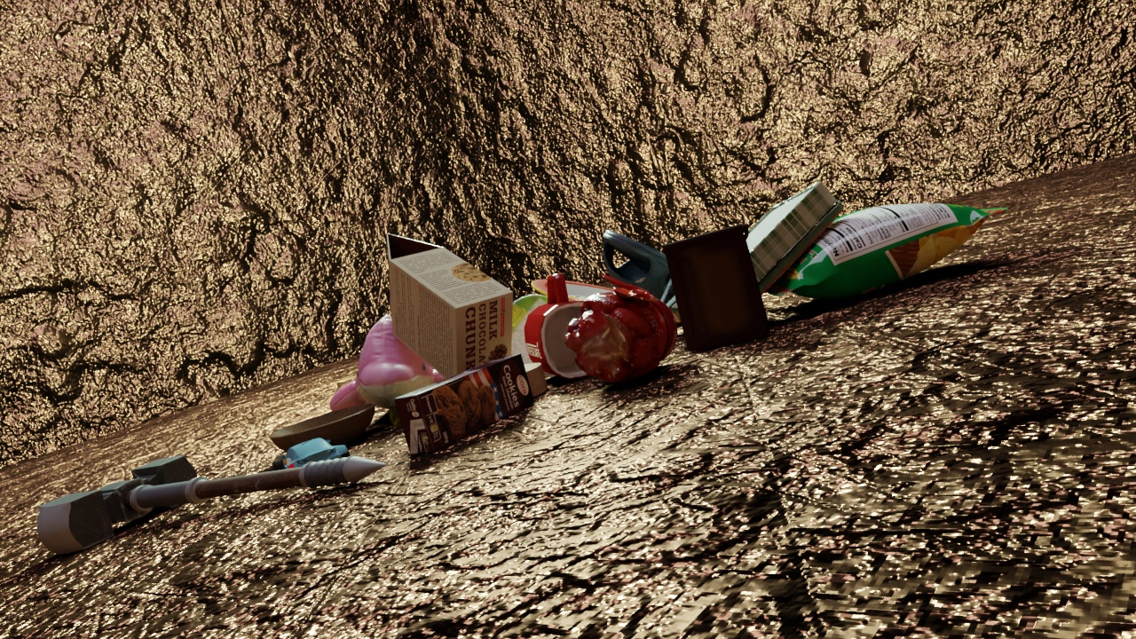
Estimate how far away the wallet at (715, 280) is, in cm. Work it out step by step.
Opposite edges: (705, 233), (731, 344)
Actual span ≈ 11.7 cm
Span in the image = sqrt((731 - 705)^2 + (344 - 233)^2) = 114 px
Focal length ≈ 810 px
Depth = focal length * actual span / span in the image = 810 * 11.7 / 114 = 83.1 cm
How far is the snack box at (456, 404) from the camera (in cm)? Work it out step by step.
Opposite edges: (402, 429), (529, 381)
Actual span ≈ 12.6 cm
Span in the image = sqrt((529 - 402)^2 + (429 - 381)^2) = 136 px
Depth = focal length * actual span / span in the image = 810 * 12.6 / 136 = 75.0 cm
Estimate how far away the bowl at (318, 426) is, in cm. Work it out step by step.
Opposite edges: (270, 437), (375, 412)
Actual span ≈ 12.0 cm
Span in the image = sqrt((375 - 270)^2 + (437 - 412)^2) = 108 px
Depth = focal length * actual span / span in the image = 810 * 12.0 / 108 = 90.0 cm
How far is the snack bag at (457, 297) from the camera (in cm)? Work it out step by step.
Opposite edges: (445, 248), (445, 377)
Actual span ≈ 14.5 cm
Span in the image = 377 - 248 = 129 px
Depth = focal length * actual span / span in the image = 810 * 14.5 / 129 = 91.0 cm
